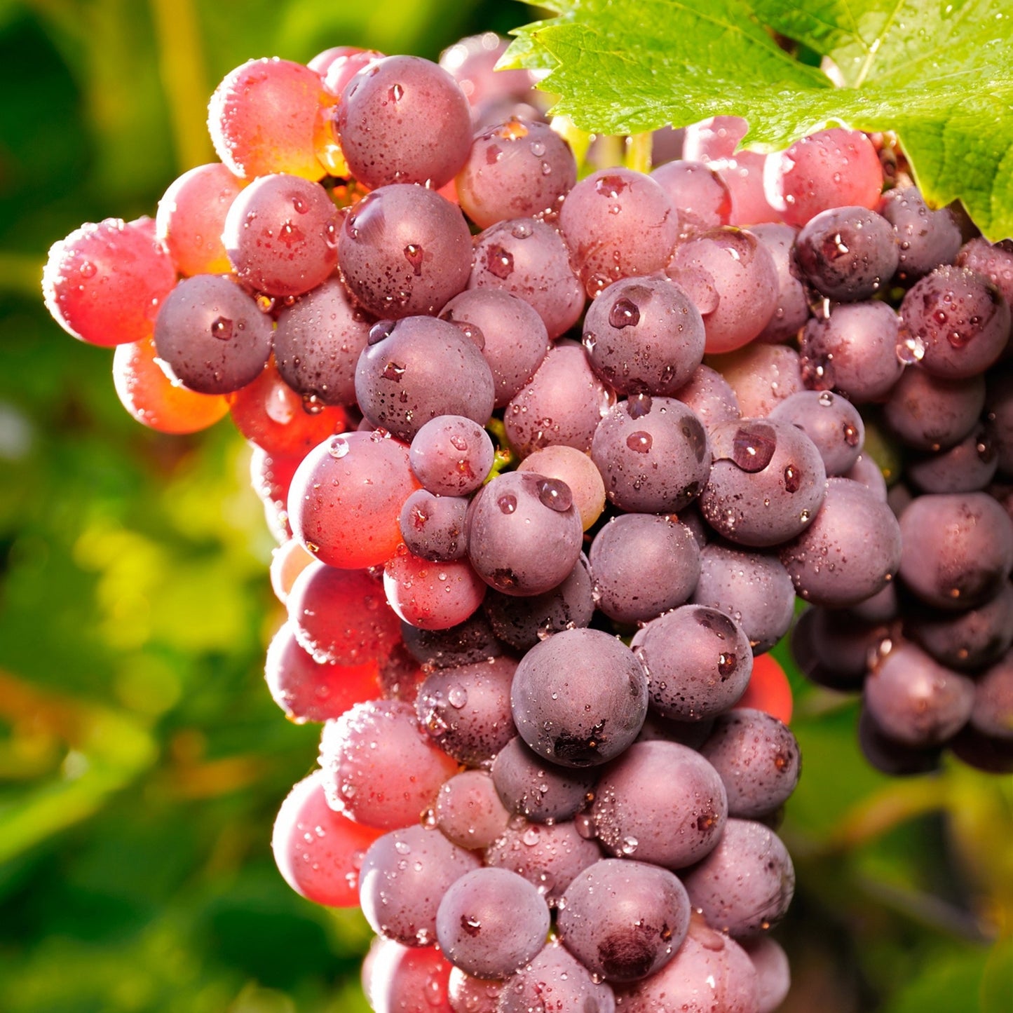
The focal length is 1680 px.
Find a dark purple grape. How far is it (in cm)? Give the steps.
Pixel: (420, 377)
Opposite edges: (355, 373), (491, 381)
Size in the image = √((491 - 355)² + (381 - 373)²) = 136 px
Physical size ≈ 1.6 cm
Distance from the camera = focal length · physical size / size in the image = 1680 · 1.6 / 136 = 19.8 cm
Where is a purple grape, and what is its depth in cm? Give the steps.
Pixel: (580, 697)
Opposite edges: (539, 755), (620, 640)
Size in the image = √((620 - 539)² + (755 - 640)²) = 141 px
Physical size ≈ 1.6 cm
Distance from the camera = focal length · physical size / size in the image = 1680 · 1.6 / 141 = 19.1 cm
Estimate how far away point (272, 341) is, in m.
0.211
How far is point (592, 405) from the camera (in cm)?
20.3
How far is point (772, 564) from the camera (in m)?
0.207
